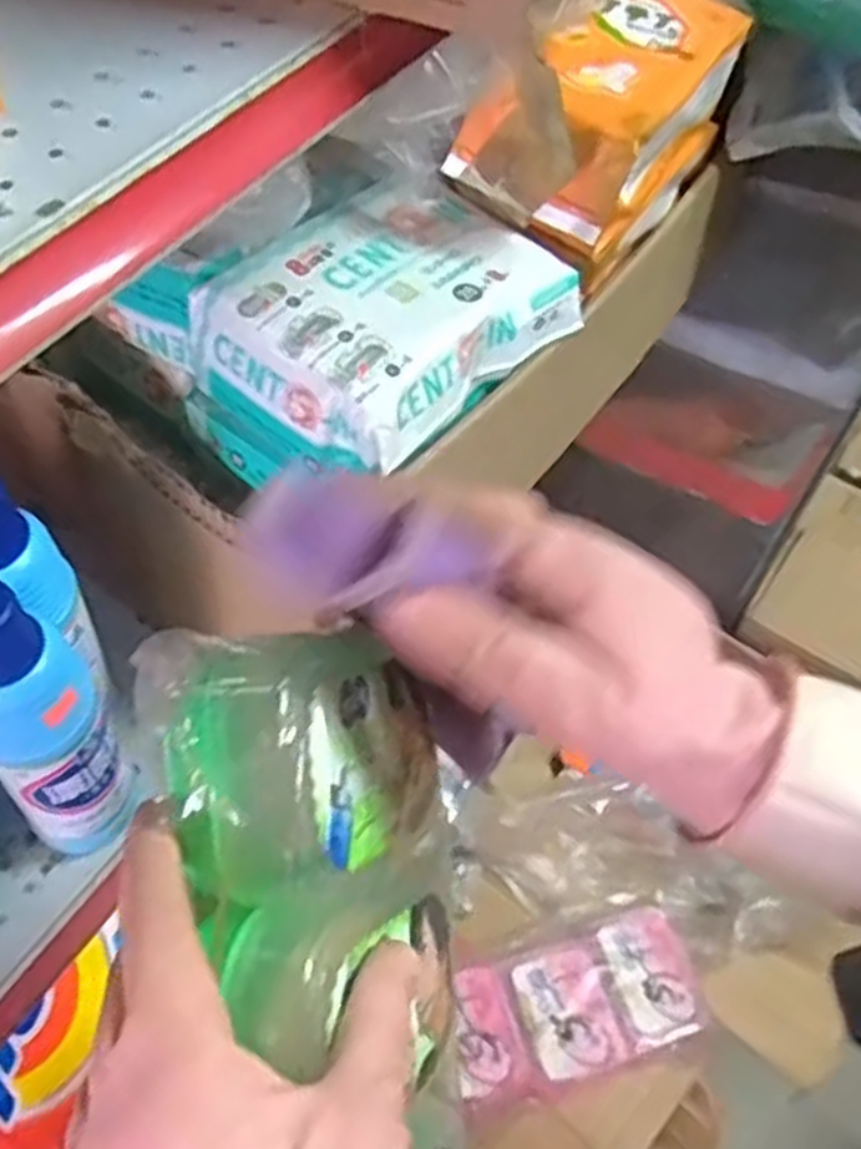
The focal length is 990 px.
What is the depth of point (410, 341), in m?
0.53
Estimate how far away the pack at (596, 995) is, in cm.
82.9
